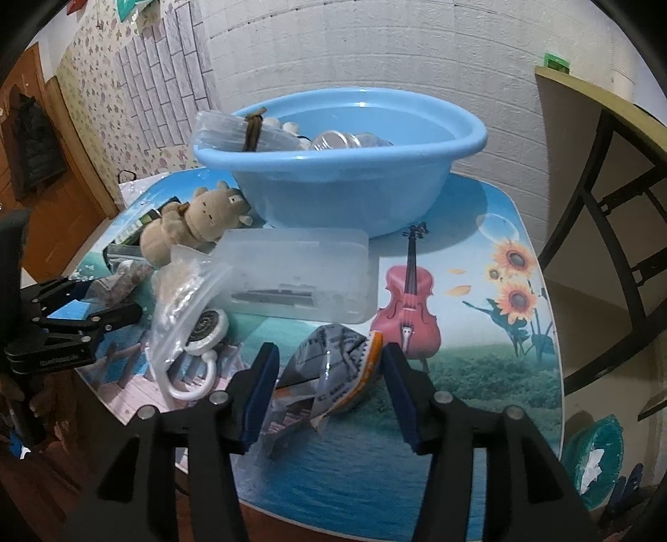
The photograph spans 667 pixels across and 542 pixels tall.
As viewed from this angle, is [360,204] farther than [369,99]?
No

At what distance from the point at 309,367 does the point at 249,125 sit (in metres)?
0.153

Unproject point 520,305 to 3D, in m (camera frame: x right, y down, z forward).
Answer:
(0.145, 0.018, 0.156)

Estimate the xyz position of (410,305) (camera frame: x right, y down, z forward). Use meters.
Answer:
(0.054, 0.016, 0.167)

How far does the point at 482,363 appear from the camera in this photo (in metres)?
0.134

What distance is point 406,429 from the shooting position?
0.074 metres

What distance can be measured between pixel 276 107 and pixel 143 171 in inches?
52.69

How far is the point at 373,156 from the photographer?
11.1cm

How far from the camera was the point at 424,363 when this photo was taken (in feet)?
0.461

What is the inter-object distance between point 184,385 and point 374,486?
5.20 inches

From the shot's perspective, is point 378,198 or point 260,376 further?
point 378,198

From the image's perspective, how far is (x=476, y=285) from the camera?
0.172 metres

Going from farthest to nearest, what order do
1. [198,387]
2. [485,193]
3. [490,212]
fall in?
[485,193] > [490,212] > [198,387]

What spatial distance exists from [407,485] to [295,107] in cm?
37.7

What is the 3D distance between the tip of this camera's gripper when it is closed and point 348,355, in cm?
1.7

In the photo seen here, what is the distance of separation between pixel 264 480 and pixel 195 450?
0.081m

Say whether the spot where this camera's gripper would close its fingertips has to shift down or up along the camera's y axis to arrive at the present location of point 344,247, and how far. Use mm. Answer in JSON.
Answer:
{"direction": "up", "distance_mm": 58}

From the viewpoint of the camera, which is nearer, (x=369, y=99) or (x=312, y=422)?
(x=312, y=422)

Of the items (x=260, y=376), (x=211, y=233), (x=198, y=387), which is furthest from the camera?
(x=211, y=233)

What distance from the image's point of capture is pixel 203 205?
0.195 metres

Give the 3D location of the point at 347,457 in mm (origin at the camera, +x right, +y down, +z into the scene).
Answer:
(9, 92, 110)

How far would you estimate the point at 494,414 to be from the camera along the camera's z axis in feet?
0.213

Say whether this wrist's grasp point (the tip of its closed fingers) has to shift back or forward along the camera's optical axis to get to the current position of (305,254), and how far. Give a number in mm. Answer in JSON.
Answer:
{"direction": "forward", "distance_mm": 33}

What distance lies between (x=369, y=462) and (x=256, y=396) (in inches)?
2.98

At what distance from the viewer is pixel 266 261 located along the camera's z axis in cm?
16.2

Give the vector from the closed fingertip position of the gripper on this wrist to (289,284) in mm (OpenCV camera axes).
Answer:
(-26, -34, 20)

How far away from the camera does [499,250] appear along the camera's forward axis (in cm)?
19.3
